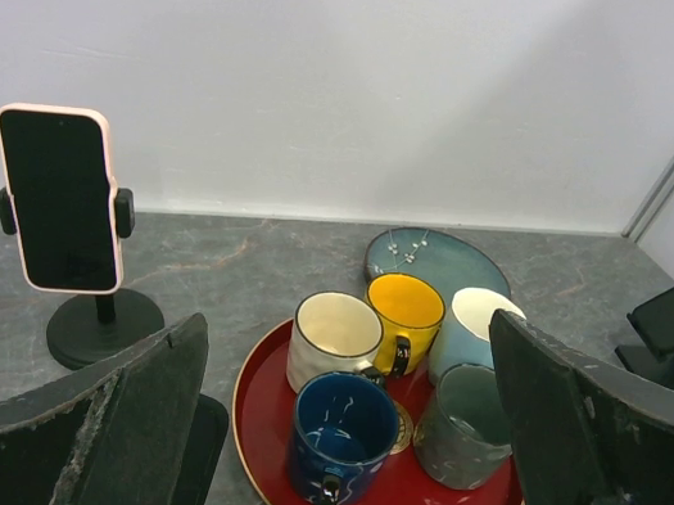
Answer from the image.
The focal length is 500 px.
**In top-left-origin pixel coordinates, is the y of the pale blue mug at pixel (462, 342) minus the y of the pink phone negative or positive?**
Positive.

**Would panning the wrist camera slightly left bring the teal plate at pixel (439, 258) nearer the image centre?**
No.

**After rotating the frame by 180°, which direction from the pink phone, left or right, would you look to find the pale blue mug?**
Left.

**For a vector drawn from the pink phone to the pale blue mug in image coordinates, does its horizontal component point right or left?**
Right.

